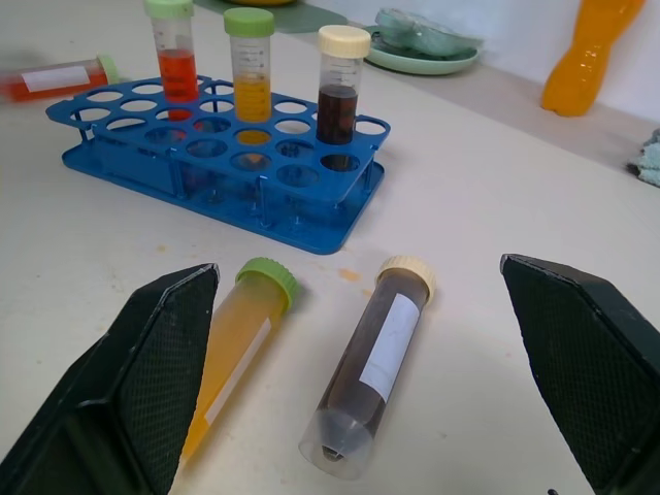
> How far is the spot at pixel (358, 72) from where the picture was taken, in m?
approx. 0.269 metres
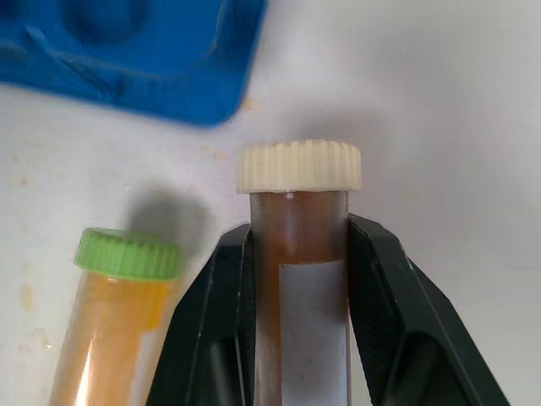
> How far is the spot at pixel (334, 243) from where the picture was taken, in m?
approx. 0.084 metres
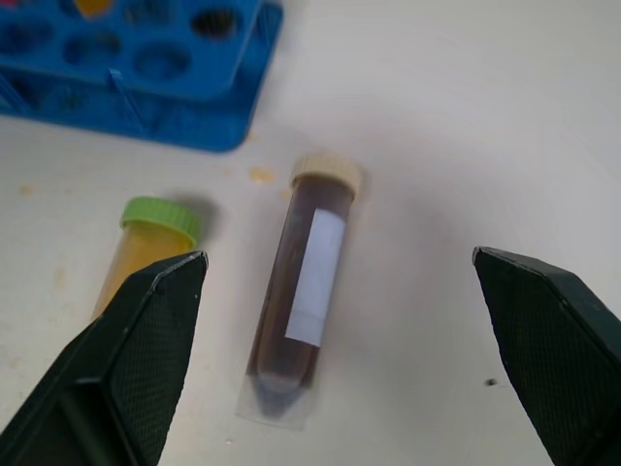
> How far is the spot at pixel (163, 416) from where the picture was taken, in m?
approx. 0.072 metres
